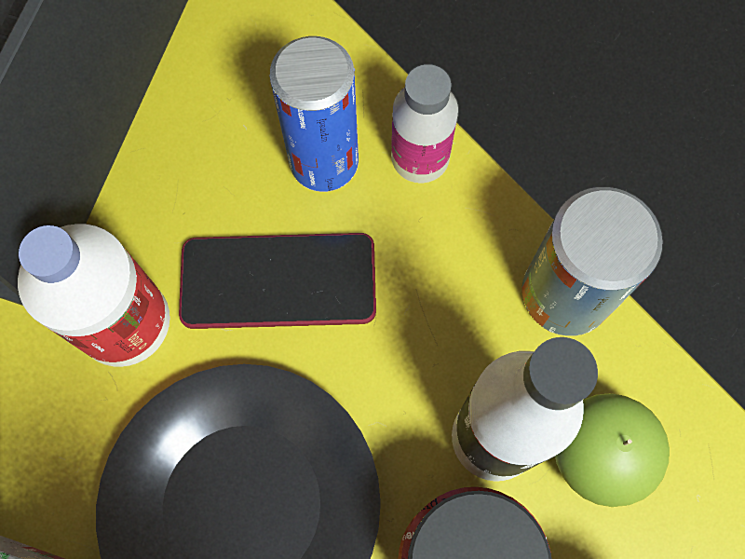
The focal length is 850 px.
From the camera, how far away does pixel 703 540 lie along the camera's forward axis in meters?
0.574

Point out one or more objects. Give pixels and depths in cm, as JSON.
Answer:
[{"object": "bottle", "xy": [91, 293], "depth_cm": 50.2}, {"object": "phone", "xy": [277, 280], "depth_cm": 62.2}]

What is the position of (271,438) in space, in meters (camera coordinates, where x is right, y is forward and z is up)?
(-0.070, 0.592, -0.110)

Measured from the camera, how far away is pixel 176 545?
1.873ft

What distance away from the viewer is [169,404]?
587mm

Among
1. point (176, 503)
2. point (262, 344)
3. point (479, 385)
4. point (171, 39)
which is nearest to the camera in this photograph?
point (479, 385)

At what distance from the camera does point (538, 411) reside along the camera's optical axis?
0.400 meters

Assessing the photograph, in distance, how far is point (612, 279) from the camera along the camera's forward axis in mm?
502

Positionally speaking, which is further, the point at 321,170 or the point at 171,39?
the point at 171,39

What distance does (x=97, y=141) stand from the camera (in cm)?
61.0

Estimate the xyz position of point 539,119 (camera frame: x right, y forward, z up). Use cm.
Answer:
(31.1, 159.1, 29.7)

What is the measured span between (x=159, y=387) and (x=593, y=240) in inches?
12.43

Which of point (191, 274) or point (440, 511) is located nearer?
point (440, 511)

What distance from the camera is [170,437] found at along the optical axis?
0.587m

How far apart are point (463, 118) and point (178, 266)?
41.29 inches

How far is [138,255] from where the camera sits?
63.7 centimetres

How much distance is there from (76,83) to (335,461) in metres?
0.300

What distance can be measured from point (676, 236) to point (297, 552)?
1.149 m
